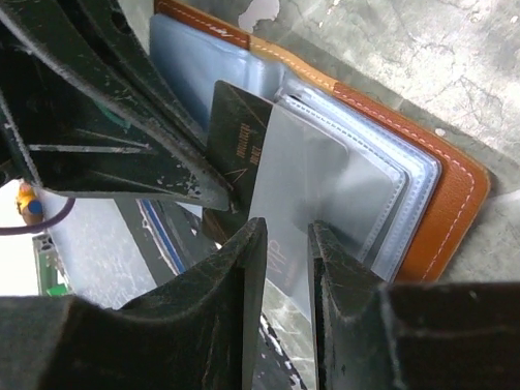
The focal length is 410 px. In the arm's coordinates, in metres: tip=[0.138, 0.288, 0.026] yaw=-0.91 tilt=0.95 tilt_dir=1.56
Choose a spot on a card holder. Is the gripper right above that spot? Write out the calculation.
Card holder: at (244, 60)
Spot straight below the gripper: (304, 218)
Offset right in the picture ≈ -0.032 m
Offset up in the picture ≈ 0.055 m
Picture right, in the arm's axes = (cos(yaw), sin(yaw)) = (cos(-0.91), sin(-0.91)) = (0.614, -0.790)
Picture up, in the arm's axes = (-sin(yaw), cos(yaw)) = (0.790, 0.614)
Move = offset right * picture right + offset up * picture up = -0.032 * (0.614, -0.790) + 0.055 * (0.790, 0.614) = (0.024, 0.059) m
Target = tip + move = (0.138, 0.288) + (0.024, 0.059) = (0.162, 0.347) m
Length of the move = sqrt(0.024^2 + 0.059^2) = 0.064 m
Lined up (within 0.02 m)? 0.064 >= 0.02, so no
